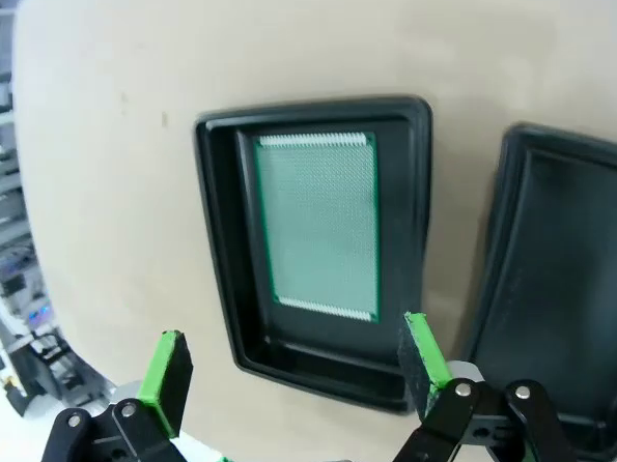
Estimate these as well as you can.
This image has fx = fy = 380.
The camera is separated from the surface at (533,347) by 7.3 in.
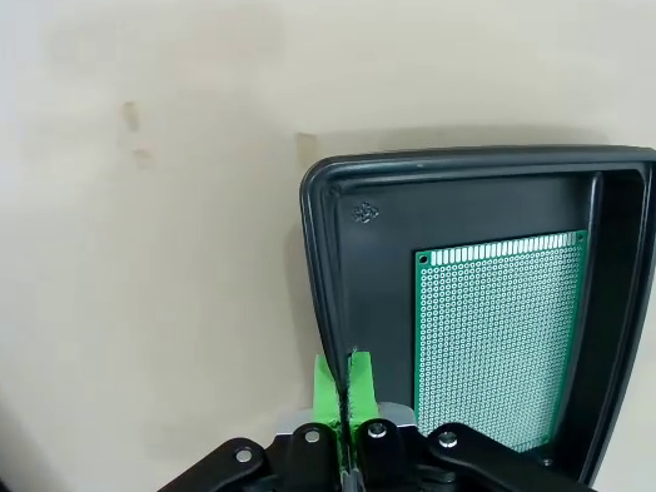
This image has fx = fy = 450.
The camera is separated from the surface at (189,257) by 5.8 in.
